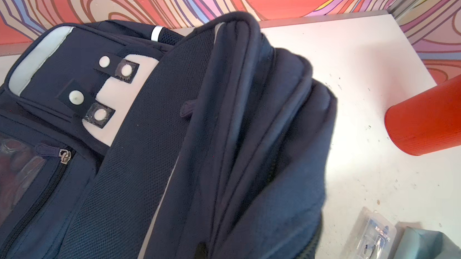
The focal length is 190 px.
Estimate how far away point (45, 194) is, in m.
0.207
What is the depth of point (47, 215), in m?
0.201
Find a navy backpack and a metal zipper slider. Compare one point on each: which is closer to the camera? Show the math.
Navy backpack: at (170, 190), depth ~ 12.2 cm
Metal zipper slider: at (43, 149), depth ~ 21.8 cm
Depths: 12.2 < 21.8
Closer to the camera: navy backpack
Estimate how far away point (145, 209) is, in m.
0.153
